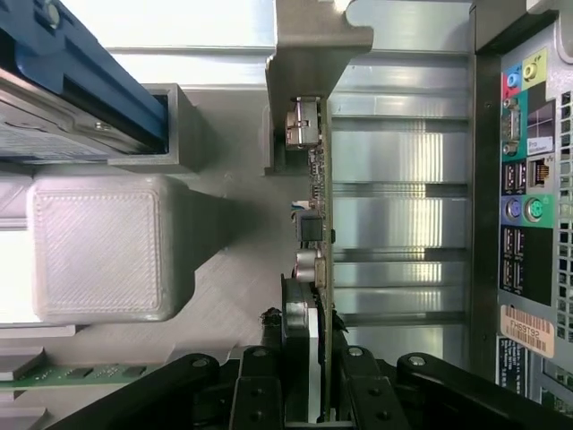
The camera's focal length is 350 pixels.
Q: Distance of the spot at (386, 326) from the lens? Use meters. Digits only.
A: 0.217
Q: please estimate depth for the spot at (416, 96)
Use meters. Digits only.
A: 0.213
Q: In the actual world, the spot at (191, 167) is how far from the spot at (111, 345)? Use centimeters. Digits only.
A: 11.5
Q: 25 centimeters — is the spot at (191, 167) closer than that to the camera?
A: yes
